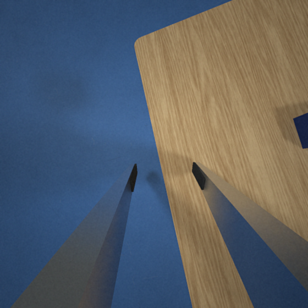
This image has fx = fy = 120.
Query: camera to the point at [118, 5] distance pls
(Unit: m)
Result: ~0.175 metres
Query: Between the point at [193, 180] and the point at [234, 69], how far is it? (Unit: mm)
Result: ~135 millimetres
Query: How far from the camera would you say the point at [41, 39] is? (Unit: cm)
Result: ~19.6 centimetres
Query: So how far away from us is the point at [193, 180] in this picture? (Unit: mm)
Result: ~134 millimetres
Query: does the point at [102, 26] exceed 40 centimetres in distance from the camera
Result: Nope
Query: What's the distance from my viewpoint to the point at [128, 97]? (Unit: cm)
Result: ~15.8 centimetres
